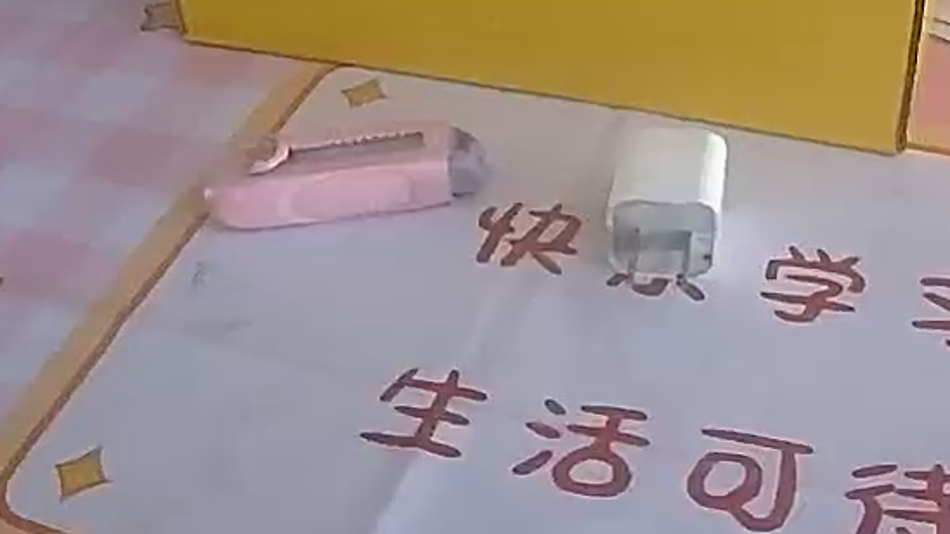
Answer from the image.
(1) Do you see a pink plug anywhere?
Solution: no
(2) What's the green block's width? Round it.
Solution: I can't tell, because I don't see any green block.
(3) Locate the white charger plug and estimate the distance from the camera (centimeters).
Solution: (668, 201), 31 cm
